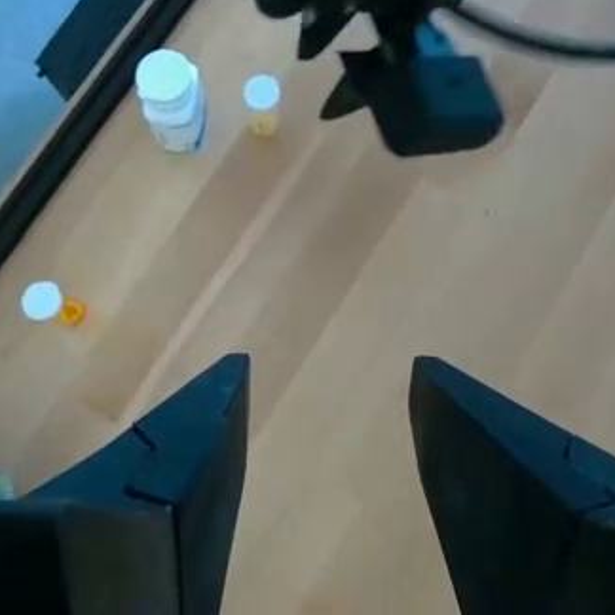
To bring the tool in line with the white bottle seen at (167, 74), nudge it left.
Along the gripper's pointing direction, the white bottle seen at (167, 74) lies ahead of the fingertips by thirty-five centimetres.
